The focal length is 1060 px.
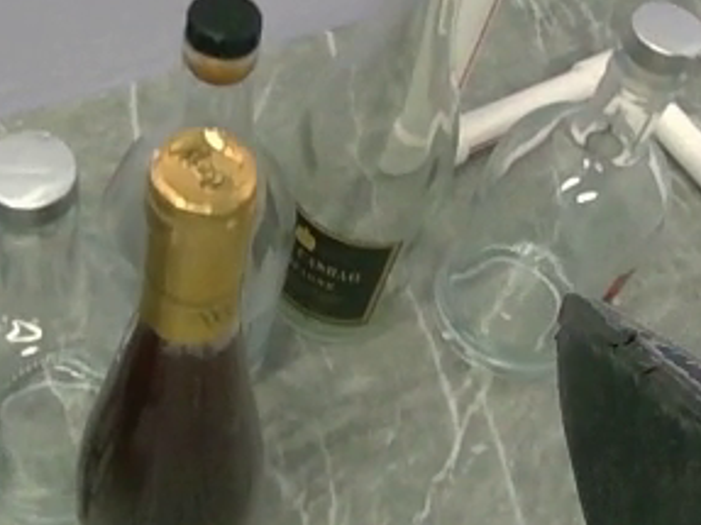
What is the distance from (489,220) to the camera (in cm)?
56.2

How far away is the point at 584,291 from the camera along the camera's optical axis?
0.545 meters

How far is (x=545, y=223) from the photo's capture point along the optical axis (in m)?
0.536

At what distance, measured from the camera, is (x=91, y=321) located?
424mm

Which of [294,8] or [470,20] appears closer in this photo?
[470,20]

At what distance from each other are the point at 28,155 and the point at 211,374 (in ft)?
0.340

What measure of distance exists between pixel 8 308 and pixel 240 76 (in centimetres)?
12.6

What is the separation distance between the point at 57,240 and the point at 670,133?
488 mm

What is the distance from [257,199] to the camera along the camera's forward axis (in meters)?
0.264

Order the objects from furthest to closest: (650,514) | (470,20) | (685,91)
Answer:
(685,91) > (470,20) > (650,514)

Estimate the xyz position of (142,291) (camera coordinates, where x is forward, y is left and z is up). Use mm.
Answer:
(296, 59, -8)

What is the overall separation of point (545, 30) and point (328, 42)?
6.72 inches

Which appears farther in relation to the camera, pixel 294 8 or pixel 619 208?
pixel 294 8

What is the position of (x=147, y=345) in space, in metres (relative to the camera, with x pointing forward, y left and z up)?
(0.311, 0.060, -0.024)

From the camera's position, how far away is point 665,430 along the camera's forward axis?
0.109 metres

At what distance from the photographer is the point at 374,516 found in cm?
56.0

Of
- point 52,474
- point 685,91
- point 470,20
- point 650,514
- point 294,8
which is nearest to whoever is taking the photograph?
point 650,514

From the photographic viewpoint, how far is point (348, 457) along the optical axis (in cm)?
57.5

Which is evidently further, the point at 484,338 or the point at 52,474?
the point at 484,338

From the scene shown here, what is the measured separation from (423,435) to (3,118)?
1.075ft

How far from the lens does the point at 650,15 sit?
45.2 centimetres

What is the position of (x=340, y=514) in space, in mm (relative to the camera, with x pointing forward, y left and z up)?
(557, 6, -130)
